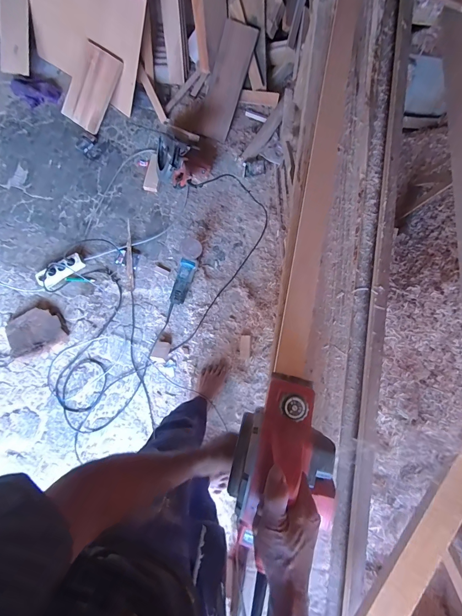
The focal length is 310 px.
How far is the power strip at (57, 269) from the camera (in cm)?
131.8
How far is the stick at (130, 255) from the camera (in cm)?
133.9
